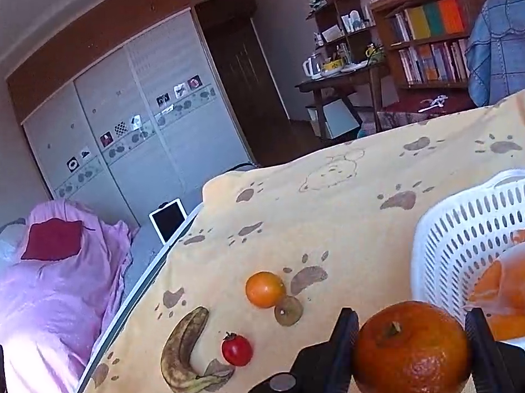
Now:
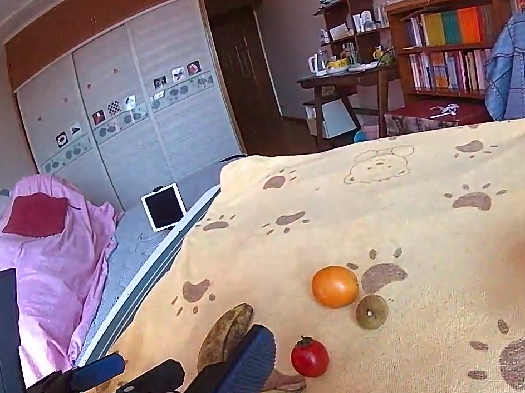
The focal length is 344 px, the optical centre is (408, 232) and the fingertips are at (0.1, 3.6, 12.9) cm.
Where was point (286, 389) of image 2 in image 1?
[218, 375]
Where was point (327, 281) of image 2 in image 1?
[256, 285]
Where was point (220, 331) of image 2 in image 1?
[179, 330]
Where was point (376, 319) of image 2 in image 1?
[288, 317]
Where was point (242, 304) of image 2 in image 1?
[198, 307]
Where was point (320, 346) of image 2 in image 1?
[243, 340]
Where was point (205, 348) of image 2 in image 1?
[167, 345]
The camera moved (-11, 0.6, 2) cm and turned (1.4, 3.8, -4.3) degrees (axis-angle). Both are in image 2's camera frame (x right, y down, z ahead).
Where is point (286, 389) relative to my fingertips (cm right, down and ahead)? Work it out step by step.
Match in image 1: (218, 375)
Lens distortion: too large to triangulate
Depth ≈ 22.9 cm
Right of the camera ≈ -9.2 cm
Down from the camera ≈ 11.9 cm
From the fingertips = (right, down, depth) - fingertips = (-9.2, 11.9, 22.9) - (0.1, 3.6, 12.9) = (-9.3, 8.3, 10.0) cm
Would the fingertips close on that exact spot? no
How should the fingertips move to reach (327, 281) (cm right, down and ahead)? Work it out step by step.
Match in image 1: (256, 285)
Lens distortion: too large to triangulate
Depth ≈ 29.1 cm
Right of the camera ≈ -7.0 cm
Down from the camera ≈ 4.2 cm
From the fingertips = (right, down, depth) - fingertips = (-7.0, 4.2, 29.1) - (0.1, 3.6, 12.9) = (-7.1, 0.6, 16.2) cm
Would the fingertips close on that exact spot? no
